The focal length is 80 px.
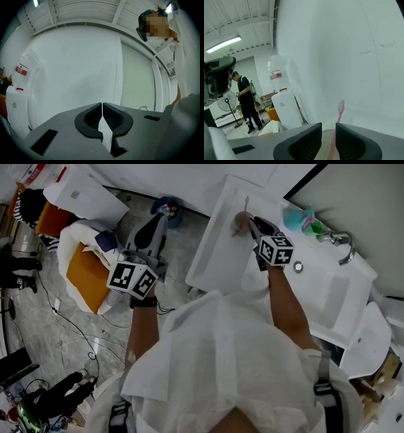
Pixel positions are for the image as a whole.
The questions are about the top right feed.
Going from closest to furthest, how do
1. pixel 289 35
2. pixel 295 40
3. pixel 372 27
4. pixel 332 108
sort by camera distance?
1. pixel 372 27
2. pixel 332 108
3. pixel 295 40
4. pixel 289 35

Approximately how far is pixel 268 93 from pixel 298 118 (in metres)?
2.911

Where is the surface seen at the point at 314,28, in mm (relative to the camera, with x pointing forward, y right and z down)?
(435, 46, -304)

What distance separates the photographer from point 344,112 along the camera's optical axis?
33.9 cm

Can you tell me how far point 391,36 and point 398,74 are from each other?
0.101 metres

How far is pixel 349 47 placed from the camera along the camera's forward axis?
0.811 feet

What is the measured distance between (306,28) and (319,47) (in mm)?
217

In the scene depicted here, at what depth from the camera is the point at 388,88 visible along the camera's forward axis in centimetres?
13.5

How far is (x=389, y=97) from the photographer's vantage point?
0.433ft

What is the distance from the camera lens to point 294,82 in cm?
126.1

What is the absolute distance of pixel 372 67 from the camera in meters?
0.174

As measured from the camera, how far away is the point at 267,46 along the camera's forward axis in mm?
3635

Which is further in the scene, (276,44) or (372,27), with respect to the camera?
(276,44)

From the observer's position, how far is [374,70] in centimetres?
17.1

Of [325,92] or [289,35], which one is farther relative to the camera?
[289,35]

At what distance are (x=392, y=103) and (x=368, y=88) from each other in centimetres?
9.1

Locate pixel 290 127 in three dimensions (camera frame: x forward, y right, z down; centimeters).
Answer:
(108.3, -23.3, 68.7)

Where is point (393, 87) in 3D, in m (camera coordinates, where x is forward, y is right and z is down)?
(0.119, 0.229, 0.017)

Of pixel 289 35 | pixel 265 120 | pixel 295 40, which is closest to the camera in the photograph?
pixel 295 40

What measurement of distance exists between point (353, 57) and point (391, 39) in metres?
0.137

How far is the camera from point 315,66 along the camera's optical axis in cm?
52.9

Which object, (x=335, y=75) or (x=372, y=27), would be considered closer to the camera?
(x=372, y=27)

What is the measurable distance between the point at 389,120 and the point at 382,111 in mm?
41
